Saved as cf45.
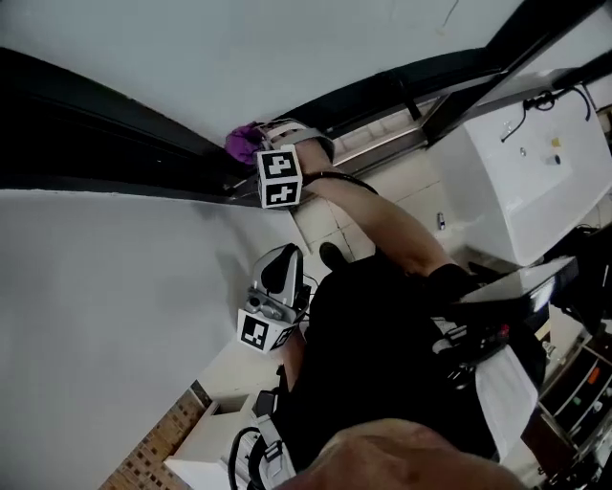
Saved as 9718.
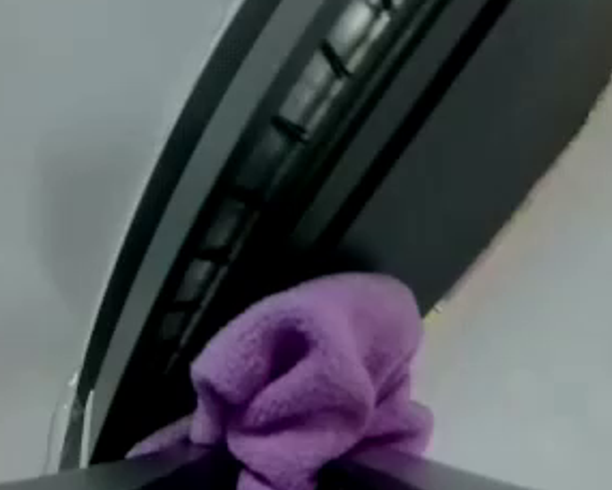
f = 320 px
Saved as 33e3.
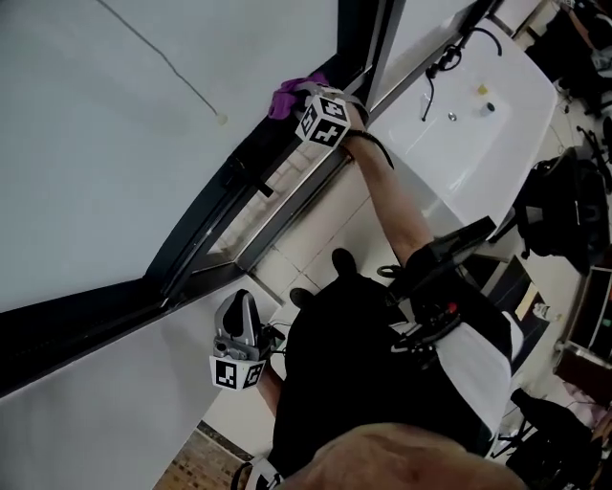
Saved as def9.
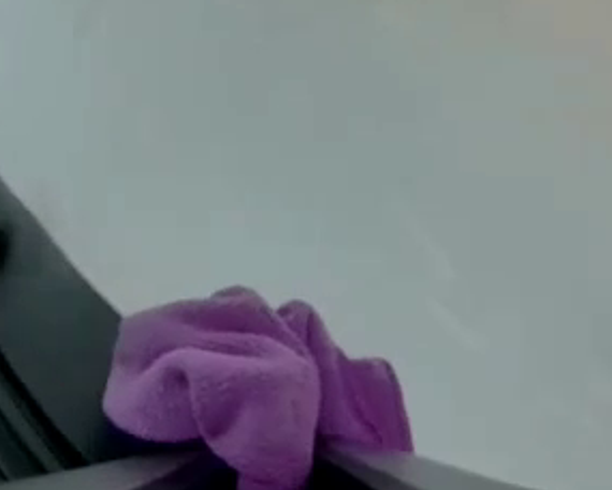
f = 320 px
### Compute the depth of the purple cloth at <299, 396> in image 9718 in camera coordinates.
7 centimetres

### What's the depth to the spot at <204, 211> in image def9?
13 centimetres

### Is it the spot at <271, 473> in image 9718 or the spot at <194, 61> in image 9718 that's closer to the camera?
the spot at <271, 473> in image 9718

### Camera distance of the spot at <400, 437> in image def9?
9 centimetres

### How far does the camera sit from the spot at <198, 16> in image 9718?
12 centimetres

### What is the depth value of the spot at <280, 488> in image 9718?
7 centimetres

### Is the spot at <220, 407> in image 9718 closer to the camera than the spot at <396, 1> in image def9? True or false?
true

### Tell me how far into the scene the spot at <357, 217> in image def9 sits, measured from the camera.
12 centimetres

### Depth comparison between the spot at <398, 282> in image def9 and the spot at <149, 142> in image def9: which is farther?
the spot at <149, 142> in image def9

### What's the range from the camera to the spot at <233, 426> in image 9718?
8 centimetres

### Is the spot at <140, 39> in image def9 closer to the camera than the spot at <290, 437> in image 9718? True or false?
false

